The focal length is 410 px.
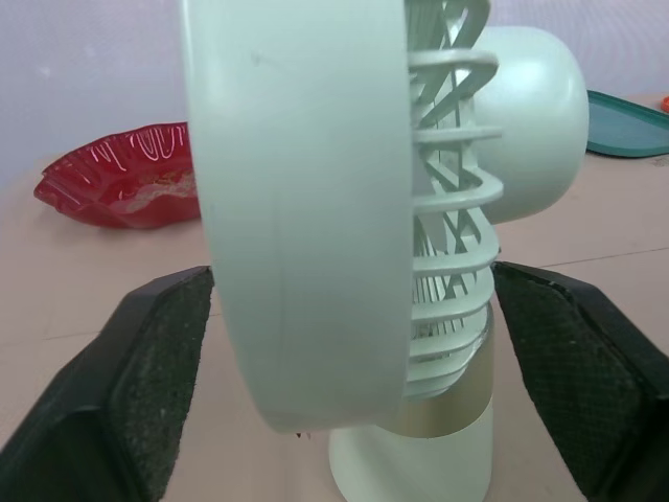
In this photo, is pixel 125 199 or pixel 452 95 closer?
pixel 452 95

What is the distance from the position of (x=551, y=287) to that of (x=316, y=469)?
161 mm

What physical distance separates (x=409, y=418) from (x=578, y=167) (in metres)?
0.095

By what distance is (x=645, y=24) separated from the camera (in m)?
0.711

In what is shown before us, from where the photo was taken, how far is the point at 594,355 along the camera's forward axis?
0.066 m

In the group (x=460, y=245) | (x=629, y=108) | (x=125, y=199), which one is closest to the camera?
(x=460, y=245)

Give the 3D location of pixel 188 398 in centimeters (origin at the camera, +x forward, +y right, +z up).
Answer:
(8.2, -2.9, -3.0)

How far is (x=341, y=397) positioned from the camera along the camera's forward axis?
0.226ft

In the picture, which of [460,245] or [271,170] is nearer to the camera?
[271,170]

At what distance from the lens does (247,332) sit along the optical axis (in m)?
0.060

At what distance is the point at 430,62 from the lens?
65 mm

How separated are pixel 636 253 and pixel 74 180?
0.520 m

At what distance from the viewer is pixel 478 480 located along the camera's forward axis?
16.8 cm

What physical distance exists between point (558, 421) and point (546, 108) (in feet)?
0.230

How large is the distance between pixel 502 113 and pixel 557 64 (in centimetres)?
2.2

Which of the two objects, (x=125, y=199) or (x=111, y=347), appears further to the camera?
(x=125, y=199)

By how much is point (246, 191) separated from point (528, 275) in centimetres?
6.3

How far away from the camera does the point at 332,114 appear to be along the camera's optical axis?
53 mm

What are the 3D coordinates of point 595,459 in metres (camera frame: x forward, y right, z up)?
(0.066, 0.042, -0.034)

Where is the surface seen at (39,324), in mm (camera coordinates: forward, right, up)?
(287, -208, -53)

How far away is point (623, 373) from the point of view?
2.36 inches

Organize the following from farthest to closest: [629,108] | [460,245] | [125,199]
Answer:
[629,108], [125,199], [460,245]

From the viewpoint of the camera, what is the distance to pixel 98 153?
46.7 centimetres
